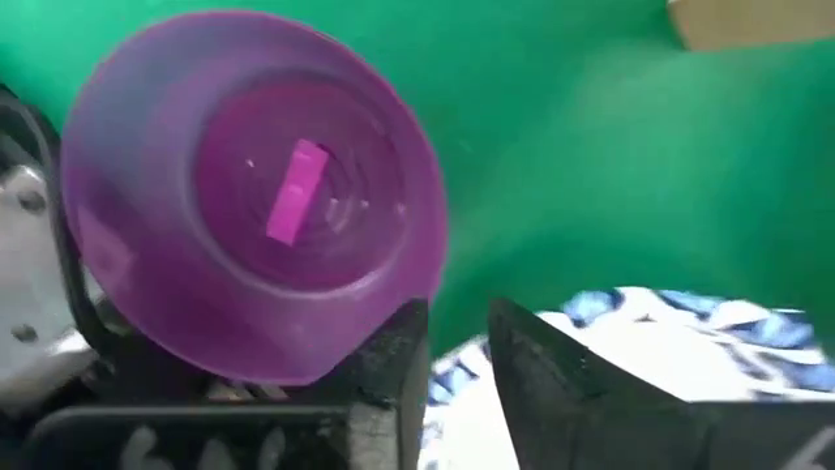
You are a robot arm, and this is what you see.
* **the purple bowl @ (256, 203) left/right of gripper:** Left
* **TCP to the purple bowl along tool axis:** 2.6in
